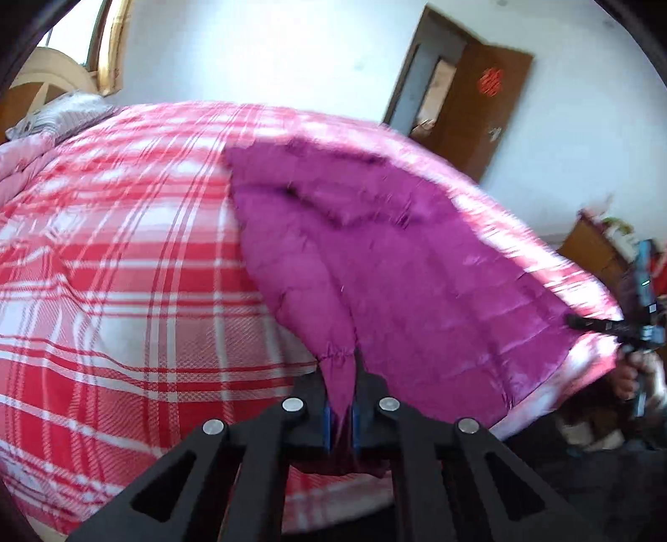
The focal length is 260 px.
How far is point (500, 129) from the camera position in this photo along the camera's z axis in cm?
188.9

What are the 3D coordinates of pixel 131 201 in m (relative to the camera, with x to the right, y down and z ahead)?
(-0.301, -0.109, 0.290)

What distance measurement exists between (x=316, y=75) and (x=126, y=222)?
238.5 cm

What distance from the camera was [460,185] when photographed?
0.793m

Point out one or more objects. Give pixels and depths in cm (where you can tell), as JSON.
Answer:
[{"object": "brown door", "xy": [481, 103], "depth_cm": 189.1}, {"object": "grey striped pillow", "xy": [61, 110]}, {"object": "wooden cabinet", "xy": [594, 249]}, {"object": "magenta quilted jacket", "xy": [376, 258]}]

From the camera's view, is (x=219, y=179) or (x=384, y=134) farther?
(x=384, y=134)

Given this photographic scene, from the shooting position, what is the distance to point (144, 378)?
0.139 metres

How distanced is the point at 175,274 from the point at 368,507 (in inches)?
10.12

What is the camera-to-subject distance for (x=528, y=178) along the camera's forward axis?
5.654 feet

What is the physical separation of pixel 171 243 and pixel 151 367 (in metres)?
0.151

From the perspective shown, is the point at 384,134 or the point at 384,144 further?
the point at 384,134

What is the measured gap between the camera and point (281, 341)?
0.199 meters

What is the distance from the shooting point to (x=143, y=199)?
299mm

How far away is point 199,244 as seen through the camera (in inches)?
10.14

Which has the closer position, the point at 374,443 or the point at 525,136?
the point at 374,443

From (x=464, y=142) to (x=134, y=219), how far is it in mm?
2846

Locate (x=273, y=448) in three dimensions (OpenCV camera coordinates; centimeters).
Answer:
(-1.7, 4.9, 5.8)

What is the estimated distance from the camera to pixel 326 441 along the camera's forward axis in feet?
0.219
